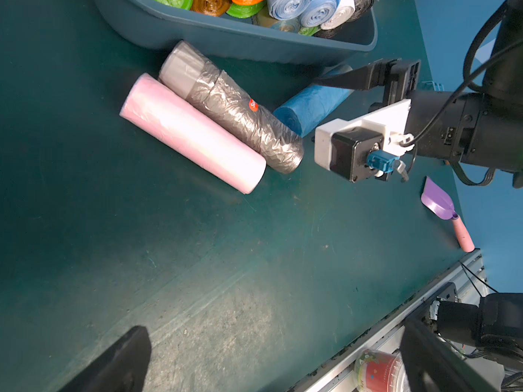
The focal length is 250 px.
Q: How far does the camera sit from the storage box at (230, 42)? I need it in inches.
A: 9.3 in
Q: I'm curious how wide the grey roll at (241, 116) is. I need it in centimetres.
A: 3.9 cm
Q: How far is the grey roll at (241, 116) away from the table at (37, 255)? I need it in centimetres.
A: 18.0 cm
